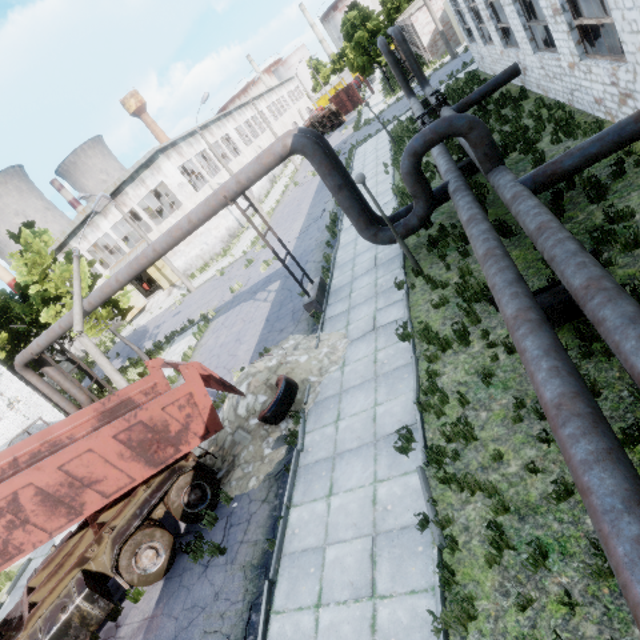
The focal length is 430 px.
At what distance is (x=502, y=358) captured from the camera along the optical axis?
8517 mm

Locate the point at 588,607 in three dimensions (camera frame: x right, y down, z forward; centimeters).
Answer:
(292, 316, 488)

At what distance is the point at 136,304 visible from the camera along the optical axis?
4207 centimetres

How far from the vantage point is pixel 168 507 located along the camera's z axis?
374 inches

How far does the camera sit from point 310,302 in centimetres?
1505

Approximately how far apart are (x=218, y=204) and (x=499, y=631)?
40.7ft

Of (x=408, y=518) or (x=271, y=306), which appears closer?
(x=408, y=518)

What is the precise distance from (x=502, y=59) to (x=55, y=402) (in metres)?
27.4

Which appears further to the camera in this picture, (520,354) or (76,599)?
(76,599)

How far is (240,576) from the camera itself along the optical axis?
796 cm

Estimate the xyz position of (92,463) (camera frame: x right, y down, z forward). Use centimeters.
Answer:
(-470, 295, 829)

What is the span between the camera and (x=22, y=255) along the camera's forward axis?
20.8 metres

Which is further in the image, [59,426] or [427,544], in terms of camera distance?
[59,426]

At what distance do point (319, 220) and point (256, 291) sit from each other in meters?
6.31

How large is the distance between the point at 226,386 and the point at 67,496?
410 cm

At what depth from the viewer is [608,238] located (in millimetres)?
9387

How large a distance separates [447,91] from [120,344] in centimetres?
3214

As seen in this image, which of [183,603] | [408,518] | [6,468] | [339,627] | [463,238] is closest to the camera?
[339,627]

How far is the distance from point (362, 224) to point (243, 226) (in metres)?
30.2

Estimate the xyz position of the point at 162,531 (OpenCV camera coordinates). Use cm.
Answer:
(-361, 479, 923)

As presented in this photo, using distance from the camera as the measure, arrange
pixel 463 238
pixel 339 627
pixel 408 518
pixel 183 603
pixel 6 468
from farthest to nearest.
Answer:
pixel 463 238 > pixel 6 468 > pixel 183 603 > pixel 408 518 > pixel 339 627

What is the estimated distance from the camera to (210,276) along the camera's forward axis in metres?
33.6

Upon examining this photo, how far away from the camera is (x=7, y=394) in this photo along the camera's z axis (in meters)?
17.5
